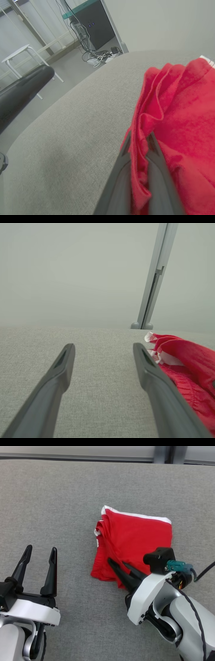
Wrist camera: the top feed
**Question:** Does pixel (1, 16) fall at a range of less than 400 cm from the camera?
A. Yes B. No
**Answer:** A.

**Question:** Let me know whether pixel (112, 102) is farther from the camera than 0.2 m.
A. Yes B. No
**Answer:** A.

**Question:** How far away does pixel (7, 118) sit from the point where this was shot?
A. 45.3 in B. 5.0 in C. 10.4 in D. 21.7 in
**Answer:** B.

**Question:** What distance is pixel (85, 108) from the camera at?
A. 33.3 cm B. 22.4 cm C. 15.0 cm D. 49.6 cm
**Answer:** A.

